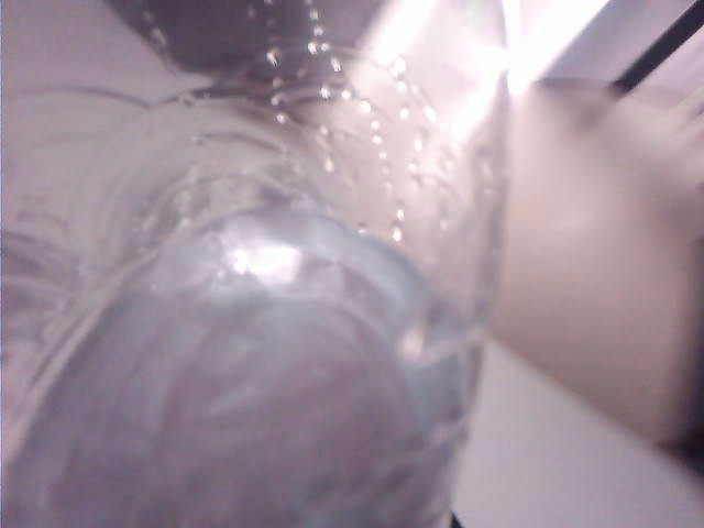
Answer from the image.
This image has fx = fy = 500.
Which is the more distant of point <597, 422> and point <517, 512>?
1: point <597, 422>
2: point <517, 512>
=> 1: point <597, 422>
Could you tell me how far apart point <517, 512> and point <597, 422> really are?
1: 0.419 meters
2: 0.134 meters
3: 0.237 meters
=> 2: 0.134 meters
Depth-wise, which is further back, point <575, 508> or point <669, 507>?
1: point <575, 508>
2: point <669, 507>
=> 2: point <669, 507>
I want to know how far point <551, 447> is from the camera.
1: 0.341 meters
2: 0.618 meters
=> 1: 0.341 meters
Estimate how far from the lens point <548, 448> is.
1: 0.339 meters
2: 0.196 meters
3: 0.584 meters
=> 1: 0.339 meters
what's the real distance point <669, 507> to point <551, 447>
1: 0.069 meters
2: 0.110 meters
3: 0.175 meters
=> 2: 0.110 meters
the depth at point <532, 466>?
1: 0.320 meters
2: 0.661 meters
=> 1: 0.320 meters
